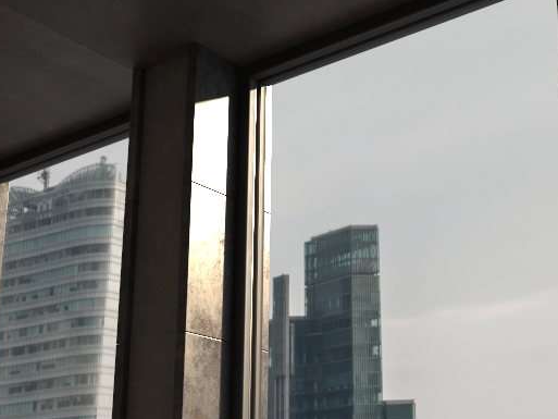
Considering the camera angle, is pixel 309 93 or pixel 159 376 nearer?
pixel 159 376

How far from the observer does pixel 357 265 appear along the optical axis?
3.51 meters

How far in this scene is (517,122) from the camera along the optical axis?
10.6 feet

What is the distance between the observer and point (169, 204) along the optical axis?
3.86 metres

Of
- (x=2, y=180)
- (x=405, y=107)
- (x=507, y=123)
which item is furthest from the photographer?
(x=2, y=180)

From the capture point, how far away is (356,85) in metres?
3.75

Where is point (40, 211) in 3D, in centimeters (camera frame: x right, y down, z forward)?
(-119, 1, 488)

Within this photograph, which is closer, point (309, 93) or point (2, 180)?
point (309, 93)

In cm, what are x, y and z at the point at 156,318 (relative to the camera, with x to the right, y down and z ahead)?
(-48, 42, 373)

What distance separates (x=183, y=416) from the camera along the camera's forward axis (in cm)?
346

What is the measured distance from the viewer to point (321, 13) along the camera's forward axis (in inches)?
148

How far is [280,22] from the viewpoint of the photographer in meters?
3.81

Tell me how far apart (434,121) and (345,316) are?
30.5 inches

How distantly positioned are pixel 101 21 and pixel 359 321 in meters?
1.55

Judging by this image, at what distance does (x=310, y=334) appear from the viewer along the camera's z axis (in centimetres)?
356

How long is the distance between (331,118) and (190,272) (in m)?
0.82

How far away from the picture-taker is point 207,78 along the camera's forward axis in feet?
13.0

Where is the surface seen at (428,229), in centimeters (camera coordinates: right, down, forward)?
(52, 7, 335)

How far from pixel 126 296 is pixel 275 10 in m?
1.26

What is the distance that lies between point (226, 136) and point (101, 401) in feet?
4.23

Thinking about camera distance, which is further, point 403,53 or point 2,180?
point 2,180

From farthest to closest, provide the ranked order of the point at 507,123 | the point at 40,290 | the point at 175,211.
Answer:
the point at 40,290
the point at 175,211
the point at 507,123

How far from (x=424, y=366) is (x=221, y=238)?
1.04 meters
